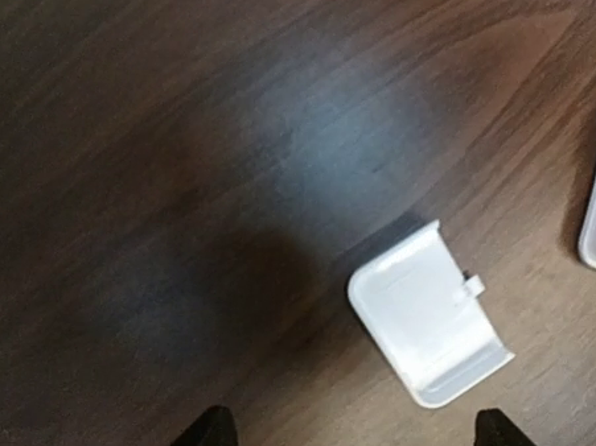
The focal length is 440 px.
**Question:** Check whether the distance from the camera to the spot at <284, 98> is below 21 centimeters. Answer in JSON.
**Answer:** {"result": true}

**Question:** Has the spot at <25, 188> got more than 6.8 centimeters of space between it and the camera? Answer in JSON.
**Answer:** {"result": true}

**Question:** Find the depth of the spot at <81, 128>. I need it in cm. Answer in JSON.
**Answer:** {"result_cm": 14.5}

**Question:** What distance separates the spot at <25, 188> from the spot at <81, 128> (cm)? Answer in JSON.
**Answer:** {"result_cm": 3.2}

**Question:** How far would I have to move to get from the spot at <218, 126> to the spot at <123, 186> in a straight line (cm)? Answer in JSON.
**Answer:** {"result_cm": 3.9}

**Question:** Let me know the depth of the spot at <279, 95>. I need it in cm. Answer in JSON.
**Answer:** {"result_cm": 14.4}

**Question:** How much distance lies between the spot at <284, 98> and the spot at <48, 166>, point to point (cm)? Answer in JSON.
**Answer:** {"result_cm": 9.0}

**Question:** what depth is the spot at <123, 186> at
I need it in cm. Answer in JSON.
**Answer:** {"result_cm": 14.5}

